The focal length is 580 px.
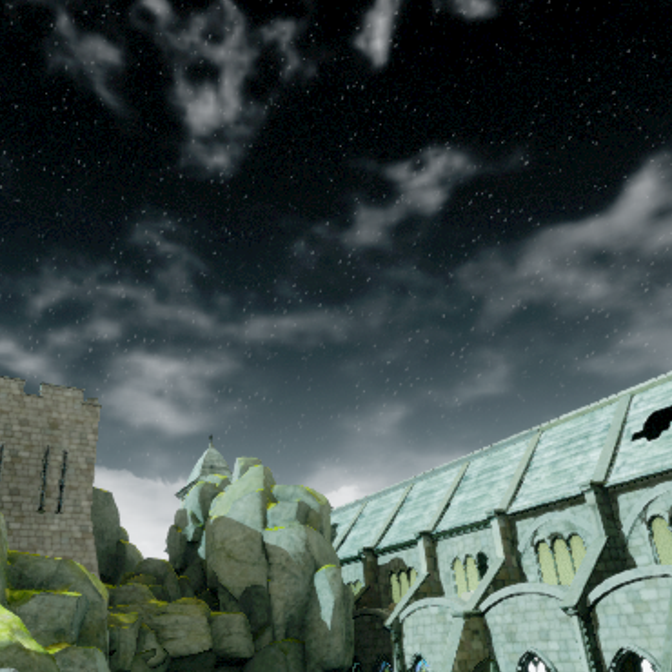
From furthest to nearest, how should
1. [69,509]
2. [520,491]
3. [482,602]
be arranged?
[520,491]
[69,509]
[482,602]

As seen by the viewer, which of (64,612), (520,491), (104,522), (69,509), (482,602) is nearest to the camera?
(64,612)

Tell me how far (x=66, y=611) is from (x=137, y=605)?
38.1ft

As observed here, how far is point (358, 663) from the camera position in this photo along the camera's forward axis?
111ft

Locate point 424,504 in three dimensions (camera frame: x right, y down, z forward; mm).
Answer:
(6114, 12125, 40388)

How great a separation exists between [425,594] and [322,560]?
646cm

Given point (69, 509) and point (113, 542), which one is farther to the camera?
point (113, 542)

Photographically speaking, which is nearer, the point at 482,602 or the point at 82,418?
the point at 482,602

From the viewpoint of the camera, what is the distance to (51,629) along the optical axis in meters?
17.2

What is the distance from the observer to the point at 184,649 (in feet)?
90.3

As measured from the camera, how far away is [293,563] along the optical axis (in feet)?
106

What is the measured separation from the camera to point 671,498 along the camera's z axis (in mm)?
24883

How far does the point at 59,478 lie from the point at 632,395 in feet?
104

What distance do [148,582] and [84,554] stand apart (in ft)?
17.4

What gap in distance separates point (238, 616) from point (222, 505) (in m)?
8.01

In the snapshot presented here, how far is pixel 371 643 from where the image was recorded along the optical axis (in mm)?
32826

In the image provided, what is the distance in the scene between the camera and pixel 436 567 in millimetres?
34579

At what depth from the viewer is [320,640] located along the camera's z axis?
3019 cm

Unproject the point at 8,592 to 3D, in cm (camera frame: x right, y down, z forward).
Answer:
(-1077, 846, 1750)

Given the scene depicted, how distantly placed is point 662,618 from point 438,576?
15.3m

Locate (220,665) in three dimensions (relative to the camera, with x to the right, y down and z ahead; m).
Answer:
(-6.29, 17.95, 29.18)

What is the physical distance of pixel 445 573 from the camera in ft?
111

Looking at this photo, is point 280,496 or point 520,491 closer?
point 520,491
